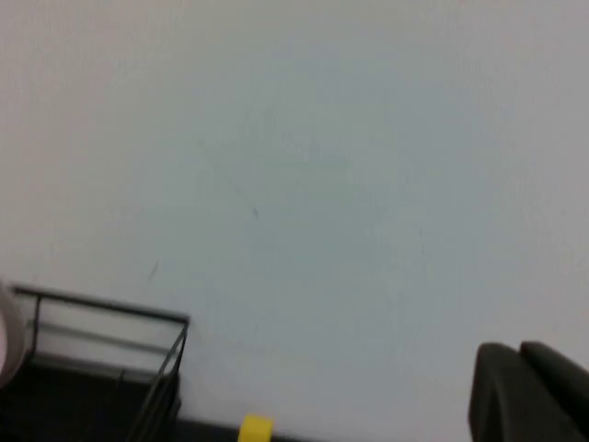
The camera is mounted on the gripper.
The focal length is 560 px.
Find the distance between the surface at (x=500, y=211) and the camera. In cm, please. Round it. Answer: Its depth is about 63 centimetres.
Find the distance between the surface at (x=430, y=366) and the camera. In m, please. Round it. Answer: Around 0.71 metres.
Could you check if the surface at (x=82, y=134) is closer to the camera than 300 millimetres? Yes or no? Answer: No.
